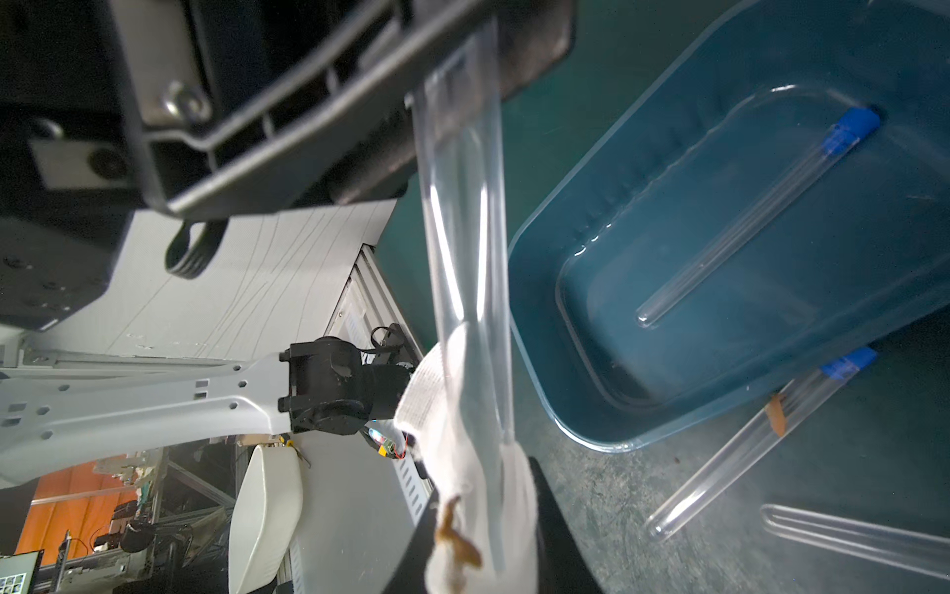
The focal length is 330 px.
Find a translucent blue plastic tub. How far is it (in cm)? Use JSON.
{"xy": [535, 268], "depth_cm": 27.5}
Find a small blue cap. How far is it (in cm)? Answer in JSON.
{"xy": [851, 127], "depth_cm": 18.1}
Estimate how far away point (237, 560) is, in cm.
61.0
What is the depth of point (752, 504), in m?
0.189
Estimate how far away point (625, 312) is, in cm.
25.6
